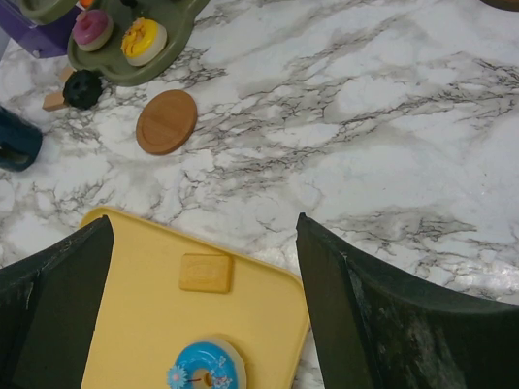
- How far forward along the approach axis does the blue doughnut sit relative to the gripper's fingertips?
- Estimated 0.5 in.
